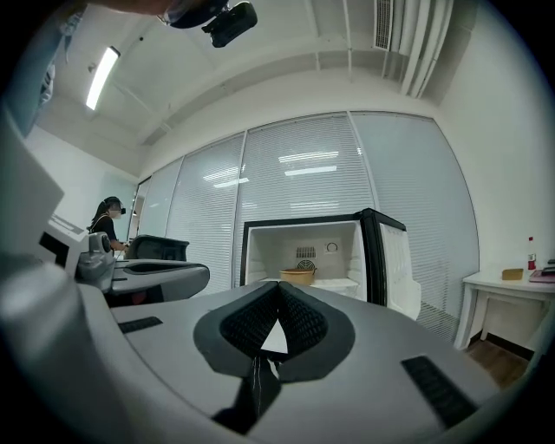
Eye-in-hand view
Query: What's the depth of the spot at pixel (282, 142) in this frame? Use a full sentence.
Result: The image puts the spot at pixel (282, 142) at a depth of 45.5 inches.
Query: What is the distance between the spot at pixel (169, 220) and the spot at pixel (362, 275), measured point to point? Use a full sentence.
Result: A string stretched from the spot at pixel (169, 220) to the spot at pixel (362, 275) would measure 78.4 inches.
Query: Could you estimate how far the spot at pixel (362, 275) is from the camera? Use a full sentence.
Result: The camera is separated from the spot at pixel (362, 275) by 12.8 inches.
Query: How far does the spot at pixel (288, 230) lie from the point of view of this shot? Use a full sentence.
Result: The spot at pixel (288, 230) has a depth from the camera of 18.4 inches.
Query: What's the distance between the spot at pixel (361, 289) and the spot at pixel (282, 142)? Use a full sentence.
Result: The vector from the spot at pixel (361, 289) to the spot at pixel (282, 142) has a length of 50.0 inches.
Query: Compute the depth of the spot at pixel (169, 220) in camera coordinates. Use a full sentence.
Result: Measured from the camera, the spot at pixel (169, 220) is 56.3 inches away.
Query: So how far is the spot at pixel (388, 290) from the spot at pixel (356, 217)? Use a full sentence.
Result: Measured point to point, the spot at pixel (388, 290) and the spot at pixel (356, 217) are 9.3 inches apart.
